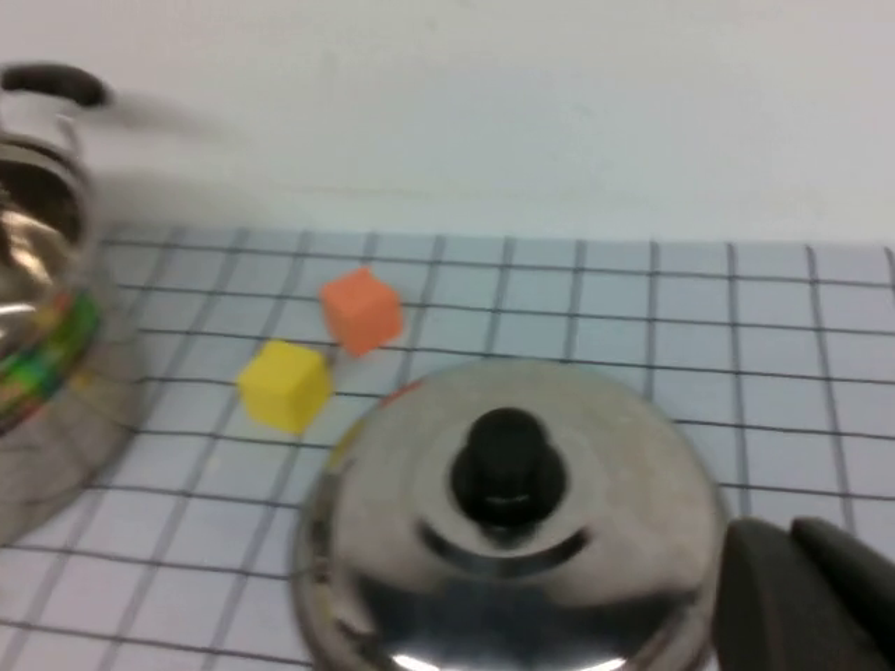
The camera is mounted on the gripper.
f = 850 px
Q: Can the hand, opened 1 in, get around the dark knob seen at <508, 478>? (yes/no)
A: no
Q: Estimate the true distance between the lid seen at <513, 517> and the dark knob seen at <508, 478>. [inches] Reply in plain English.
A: Best guess: 0.9 in.
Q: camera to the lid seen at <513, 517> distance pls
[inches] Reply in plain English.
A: Maybe 14.8 in.
